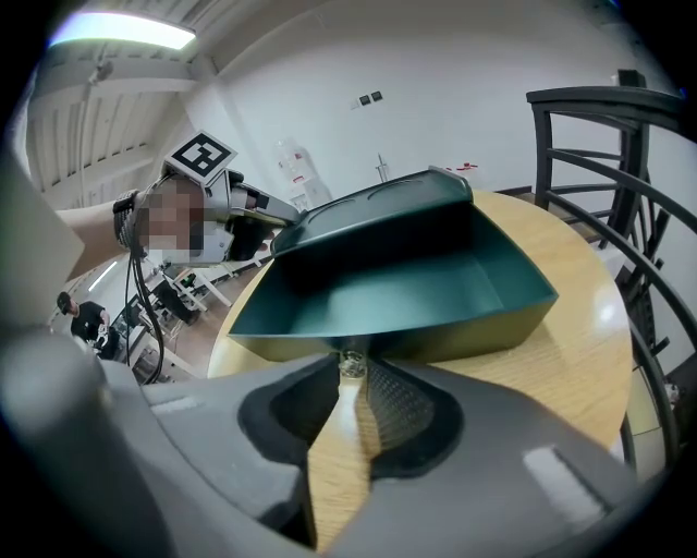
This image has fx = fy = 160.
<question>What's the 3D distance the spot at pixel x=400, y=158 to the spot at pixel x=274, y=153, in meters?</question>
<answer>Roughly 1.208 m.</answer>
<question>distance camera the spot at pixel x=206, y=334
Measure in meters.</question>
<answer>Approximately 1.617 m.</answer>
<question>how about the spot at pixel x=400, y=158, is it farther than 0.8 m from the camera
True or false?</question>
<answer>True</answer>
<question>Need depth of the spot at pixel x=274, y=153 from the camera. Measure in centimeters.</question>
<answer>Depth: 123.6 cm.</answer>
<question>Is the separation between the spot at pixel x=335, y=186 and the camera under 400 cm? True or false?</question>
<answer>True</answer>
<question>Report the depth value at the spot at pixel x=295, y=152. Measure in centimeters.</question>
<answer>About 126.4 cm from the camera.</answer>
